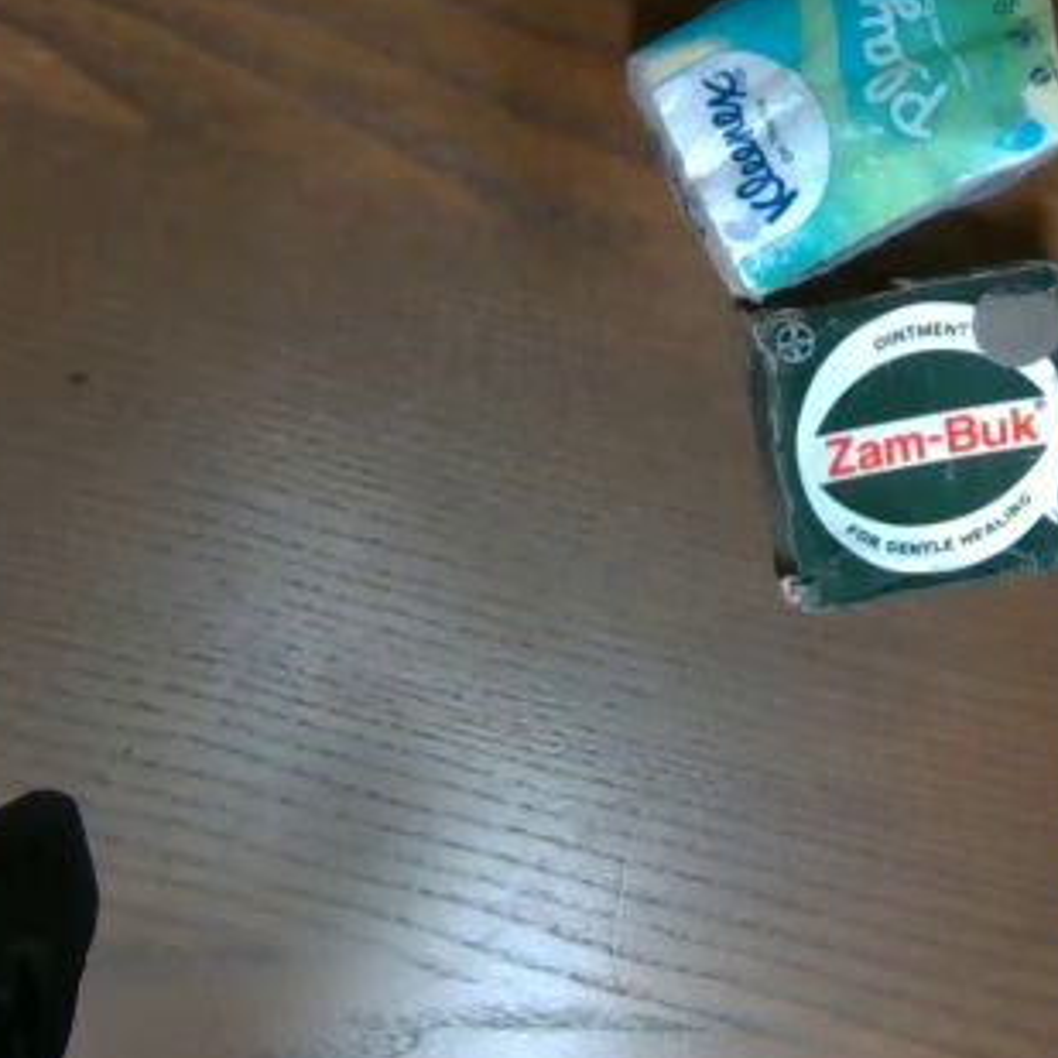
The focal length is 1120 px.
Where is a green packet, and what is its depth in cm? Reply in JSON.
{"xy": [857, 94], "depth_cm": 20.3}
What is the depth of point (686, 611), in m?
0.255
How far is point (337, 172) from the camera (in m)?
0.234
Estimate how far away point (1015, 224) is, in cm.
24.1
